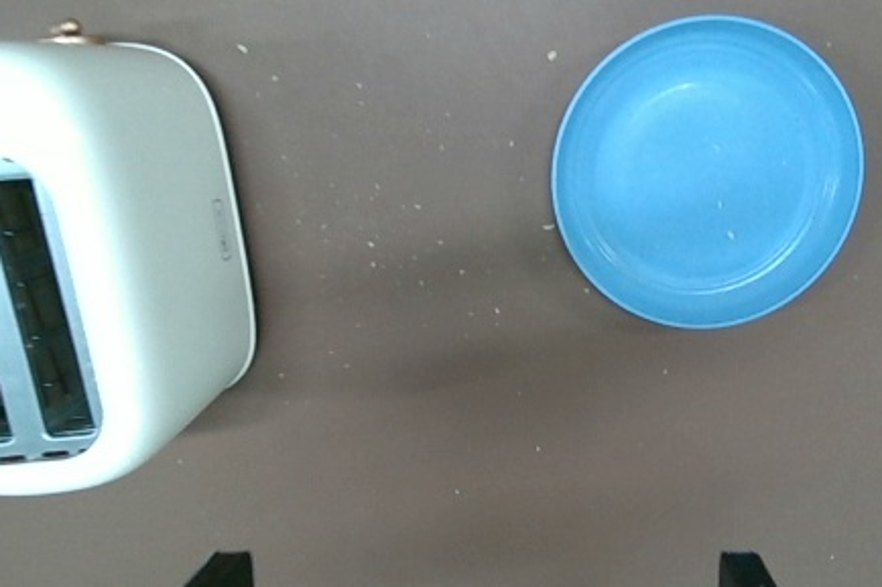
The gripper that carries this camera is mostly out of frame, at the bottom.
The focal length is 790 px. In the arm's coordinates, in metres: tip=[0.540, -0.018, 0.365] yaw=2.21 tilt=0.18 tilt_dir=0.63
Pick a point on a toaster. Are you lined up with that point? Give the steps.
Toaster: pixel (70, 297)
Where the gripper would land: (523, 213)
Gap right in the image ≈ -0.211 m
Gap up in the image ≈ -0.003 m
Image right, in the arm's axes = (cos(yaw), sin(yaw)) = (cos(2.21), sin(2.21)) = (-0.597, 0.803)
Image up, in the arm's axes = (-sin(yaw), cos(yaw)) = (-0.803, -0.597)
Move = gap right * image right + gap up * image up = -0.211 * (-0.597, 0.803) + (-0.003) * (-0.803, -0.597) = (0.128, -0.168) m
Goal = tip + move = (0.540, -0.018) + (0.128, -0.168) = (0.668, -0.186) m
Length of the move = sqrt(0.128^2 + (-0.168)^2) = 0.211 m
Lined up (within 0.02 m)? 0.211 >= 0.02, so no
